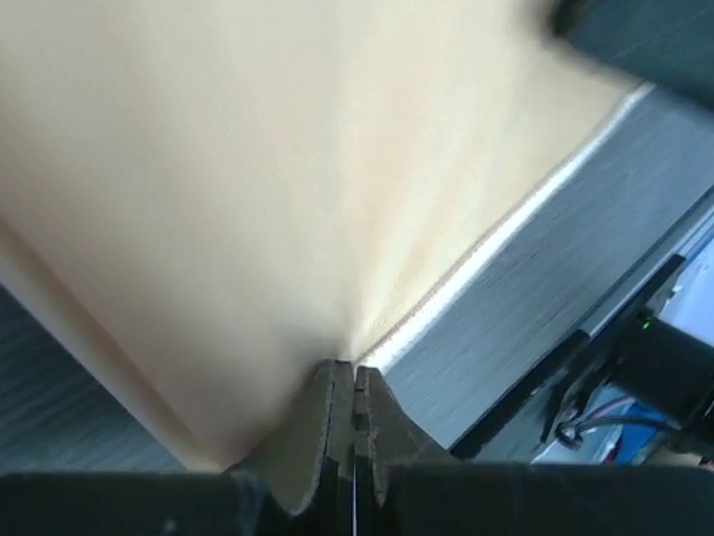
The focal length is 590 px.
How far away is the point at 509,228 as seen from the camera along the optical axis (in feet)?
0.66

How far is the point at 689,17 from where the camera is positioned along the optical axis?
0.418 ft

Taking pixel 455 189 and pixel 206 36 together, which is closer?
pixel 206 36

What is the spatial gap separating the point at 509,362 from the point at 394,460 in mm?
210

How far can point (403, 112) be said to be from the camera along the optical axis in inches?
5.01

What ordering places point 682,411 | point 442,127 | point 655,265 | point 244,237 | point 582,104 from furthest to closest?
1. point 655,265
2. point 682,411
3. point 582,104
4. point 442,127
5. point 244,237

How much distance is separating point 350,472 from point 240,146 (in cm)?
5.5

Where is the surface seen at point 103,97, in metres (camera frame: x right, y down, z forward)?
(-0.034, -0.023, 0.081)

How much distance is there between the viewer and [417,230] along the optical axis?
0.506 ft

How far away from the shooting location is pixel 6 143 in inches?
2.92

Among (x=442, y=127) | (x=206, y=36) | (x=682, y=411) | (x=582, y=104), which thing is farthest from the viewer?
(x=682, y=411)

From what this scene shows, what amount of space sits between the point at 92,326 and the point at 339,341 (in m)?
0.07

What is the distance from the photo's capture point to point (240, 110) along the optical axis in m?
0.10

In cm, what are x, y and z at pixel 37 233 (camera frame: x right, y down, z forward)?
(-4.4, -0.5, 8.2)

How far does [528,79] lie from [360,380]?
0.10 metres

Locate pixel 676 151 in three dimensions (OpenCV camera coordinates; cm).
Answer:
(17.7, -6.5, 32.4)

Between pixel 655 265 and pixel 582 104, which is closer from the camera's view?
pixel 582 104

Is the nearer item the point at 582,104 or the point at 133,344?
the point at 133,344

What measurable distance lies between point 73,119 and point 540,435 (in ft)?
1.26

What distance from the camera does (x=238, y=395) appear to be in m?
0.13

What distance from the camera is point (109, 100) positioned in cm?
8.1

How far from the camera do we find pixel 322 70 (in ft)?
0.34
